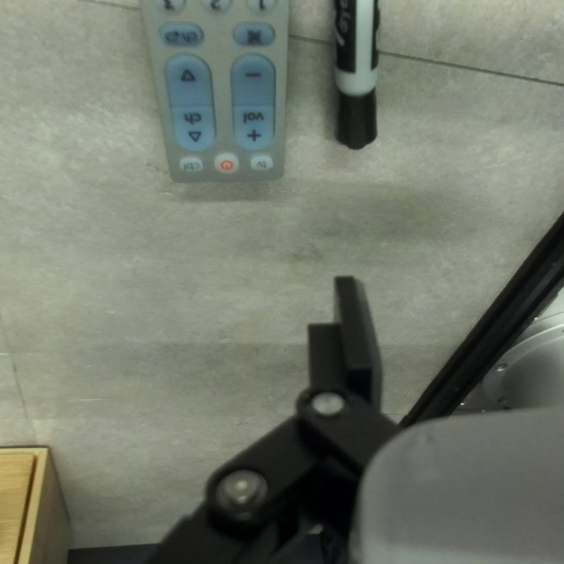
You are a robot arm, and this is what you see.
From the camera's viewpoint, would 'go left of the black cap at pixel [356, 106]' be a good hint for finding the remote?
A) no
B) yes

B)

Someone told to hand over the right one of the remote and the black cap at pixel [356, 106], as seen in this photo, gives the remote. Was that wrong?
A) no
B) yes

B)

